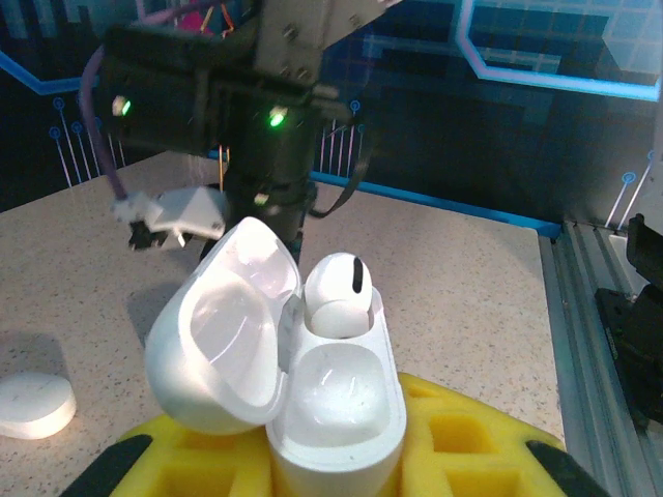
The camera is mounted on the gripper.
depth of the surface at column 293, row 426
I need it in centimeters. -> 5.6 cm
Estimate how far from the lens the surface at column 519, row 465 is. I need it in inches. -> 2.2 in
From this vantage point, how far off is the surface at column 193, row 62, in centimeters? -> 22.0 cm
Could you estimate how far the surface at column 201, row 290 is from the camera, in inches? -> 2.3 in
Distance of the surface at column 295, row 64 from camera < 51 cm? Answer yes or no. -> Yes
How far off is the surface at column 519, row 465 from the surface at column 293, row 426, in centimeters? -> 3.2 cm
